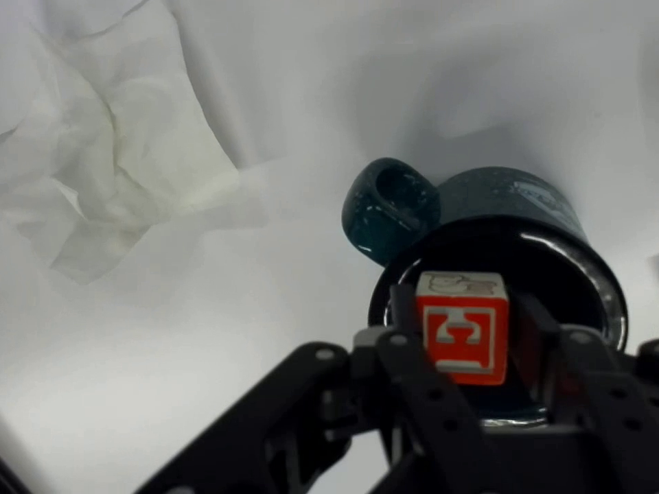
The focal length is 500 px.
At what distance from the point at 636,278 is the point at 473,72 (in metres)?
0.15

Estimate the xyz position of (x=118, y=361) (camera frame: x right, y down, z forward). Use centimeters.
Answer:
(-16.5, 9.1, 41.2)

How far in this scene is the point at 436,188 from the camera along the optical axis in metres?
0.27

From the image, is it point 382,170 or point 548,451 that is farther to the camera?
point 382,170

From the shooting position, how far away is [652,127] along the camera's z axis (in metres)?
0.23

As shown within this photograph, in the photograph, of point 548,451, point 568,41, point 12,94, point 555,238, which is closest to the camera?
point 548,451

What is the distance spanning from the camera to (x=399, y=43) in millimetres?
253

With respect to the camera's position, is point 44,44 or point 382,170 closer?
point 382,170

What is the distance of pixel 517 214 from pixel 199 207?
0.649ft

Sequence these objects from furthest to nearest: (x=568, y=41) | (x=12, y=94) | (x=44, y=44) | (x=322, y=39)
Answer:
(x=12, y=94) → (x=44, y=44) → (x=322, y=39) → (x=568, y=41)

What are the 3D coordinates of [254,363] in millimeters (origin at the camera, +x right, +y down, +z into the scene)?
(-54, 85, 373)

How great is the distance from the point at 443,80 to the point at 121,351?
0.31 metres

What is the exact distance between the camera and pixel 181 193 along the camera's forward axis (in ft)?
1.01

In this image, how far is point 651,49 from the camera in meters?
0.22

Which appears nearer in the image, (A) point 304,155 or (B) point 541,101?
(B) point 541,101

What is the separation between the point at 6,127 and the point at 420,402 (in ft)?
1.16

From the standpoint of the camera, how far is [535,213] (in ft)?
0.64

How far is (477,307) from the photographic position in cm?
15.7

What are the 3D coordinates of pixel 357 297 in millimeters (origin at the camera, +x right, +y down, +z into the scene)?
(19, 33, 325)

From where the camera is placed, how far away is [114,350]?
16.04 inches

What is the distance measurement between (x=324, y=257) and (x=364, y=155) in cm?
7.2

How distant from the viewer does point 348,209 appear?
223 millimetres

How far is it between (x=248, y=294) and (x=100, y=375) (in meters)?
0.17
